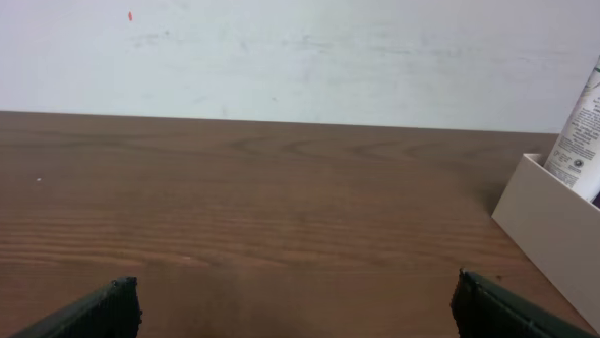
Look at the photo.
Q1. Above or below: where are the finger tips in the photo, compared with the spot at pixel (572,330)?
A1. above

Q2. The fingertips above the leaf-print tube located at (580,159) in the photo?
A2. no

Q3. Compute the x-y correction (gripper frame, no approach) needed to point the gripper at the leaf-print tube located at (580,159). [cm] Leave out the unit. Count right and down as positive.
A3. (28, 5)

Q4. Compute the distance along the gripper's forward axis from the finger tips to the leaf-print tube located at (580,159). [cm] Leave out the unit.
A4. 22

